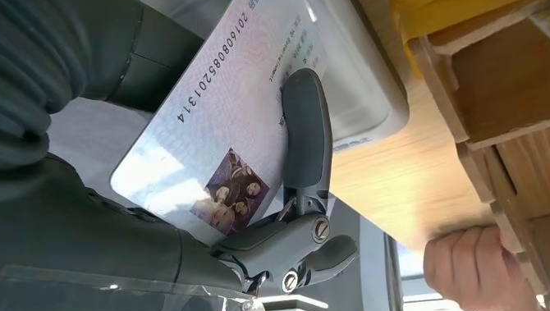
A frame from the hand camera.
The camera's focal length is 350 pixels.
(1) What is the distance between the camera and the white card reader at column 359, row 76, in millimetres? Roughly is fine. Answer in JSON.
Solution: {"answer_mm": 151}
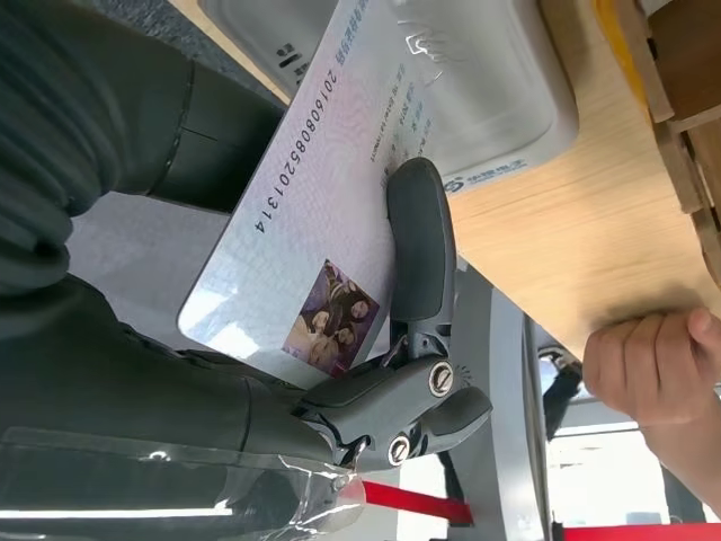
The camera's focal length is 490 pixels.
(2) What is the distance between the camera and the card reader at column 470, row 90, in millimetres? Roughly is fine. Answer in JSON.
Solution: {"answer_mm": 162}
